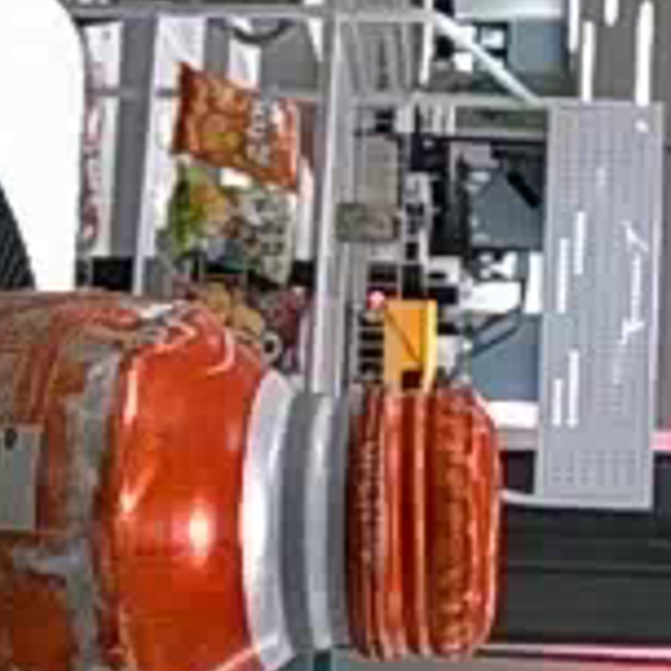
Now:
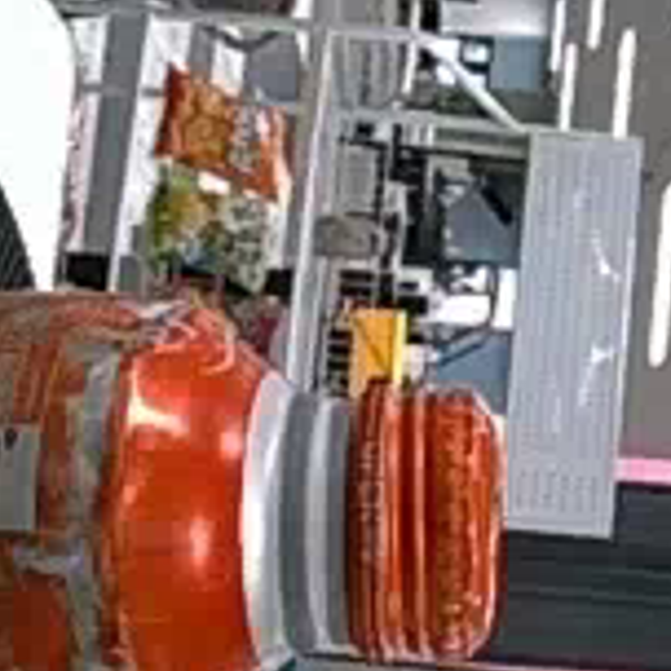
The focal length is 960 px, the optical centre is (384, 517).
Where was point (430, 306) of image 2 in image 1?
[460, 295]
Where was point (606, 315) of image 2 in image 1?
[636, 289]
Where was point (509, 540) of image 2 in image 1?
[541, 522]
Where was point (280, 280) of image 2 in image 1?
[304, 271]
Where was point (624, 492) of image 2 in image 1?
[662, 463]
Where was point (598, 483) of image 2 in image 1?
[635, 456]
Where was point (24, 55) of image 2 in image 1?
[31, 52]
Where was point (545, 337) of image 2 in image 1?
[574, 317]
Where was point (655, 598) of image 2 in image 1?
out of view
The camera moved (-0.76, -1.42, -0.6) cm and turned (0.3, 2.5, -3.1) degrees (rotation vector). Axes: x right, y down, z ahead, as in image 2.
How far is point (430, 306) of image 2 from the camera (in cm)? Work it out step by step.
In image 1: (460, 295)
Lens distortion: small
With the camera's turn undone = (460, 295) rotated by (-0.3, -2.5, 3.1) degrees = (430, 304)
Disparity in y = 304 - 306 = -2 px, too small to triangulate
Depth ≈ 858.0 cm
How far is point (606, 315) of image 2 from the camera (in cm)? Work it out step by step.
In image 1: (636, 289)
Lens distortion: small
With the camera's turn undone = (636, 289) rotated by (-0.3, -2.5, 3.1) degrees = (603, 309)
Disparity in y = 309 - 315 = -6 px, too small to triangulate
Depth ≈ 163.9 cm
